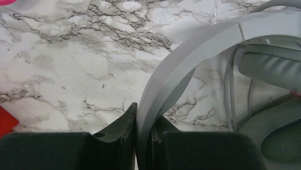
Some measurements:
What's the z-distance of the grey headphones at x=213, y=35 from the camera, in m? The depth is 0.078m.
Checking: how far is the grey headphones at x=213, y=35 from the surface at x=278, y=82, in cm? ~6.0cm
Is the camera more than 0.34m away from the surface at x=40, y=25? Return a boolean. False
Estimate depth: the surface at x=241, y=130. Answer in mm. Its depth is about 193mm.
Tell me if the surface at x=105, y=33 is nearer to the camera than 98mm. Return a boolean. False
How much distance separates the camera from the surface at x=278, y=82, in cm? Somewhere near 9.9cm.
